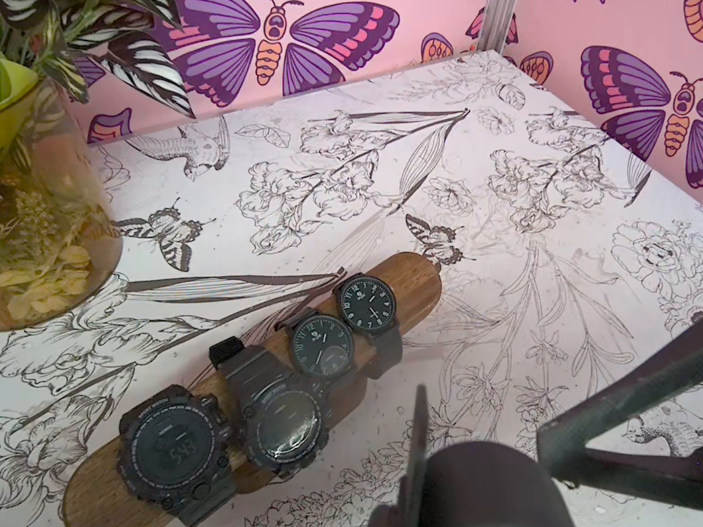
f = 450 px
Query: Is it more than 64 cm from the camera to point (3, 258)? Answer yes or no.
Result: no
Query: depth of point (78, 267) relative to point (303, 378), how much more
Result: 14 cm
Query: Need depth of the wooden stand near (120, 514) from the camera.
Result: 23 cm
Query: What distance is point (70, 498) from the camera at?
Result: 24 cm
